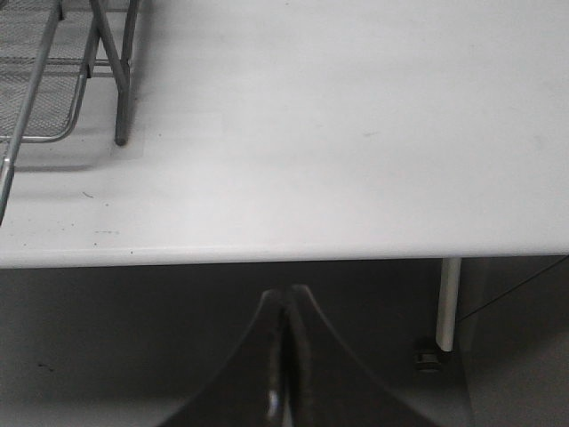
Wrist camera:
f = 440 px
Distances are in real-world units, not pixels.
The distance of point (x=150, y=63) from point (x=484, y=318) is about 72.7 cm.
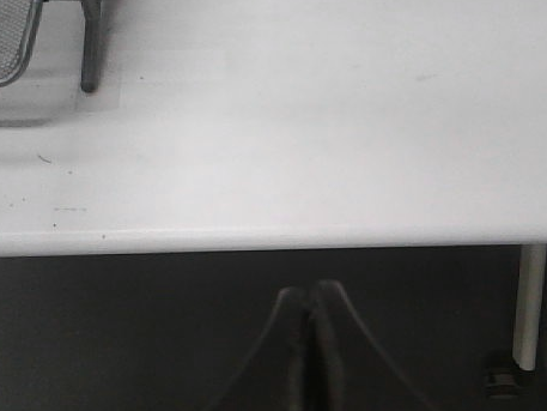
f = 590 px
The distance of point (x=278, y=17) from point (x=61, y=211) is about 21.5 cm.
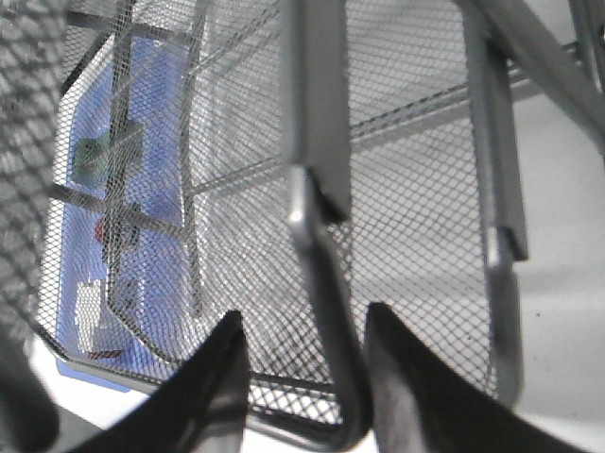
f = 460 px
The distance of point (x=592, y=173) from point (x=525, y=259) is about 7.7 cm.
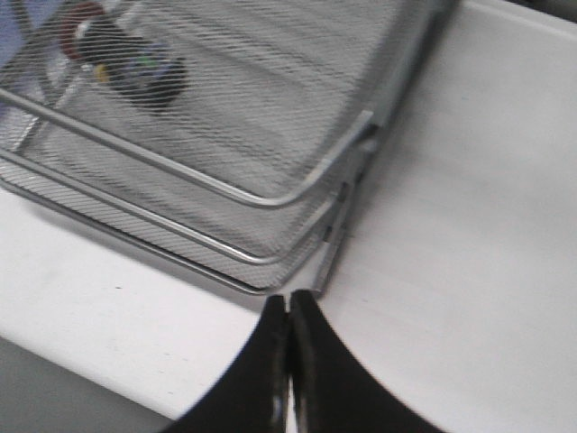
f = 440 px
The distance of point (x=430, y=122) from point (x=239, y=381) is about 37.3 cm.
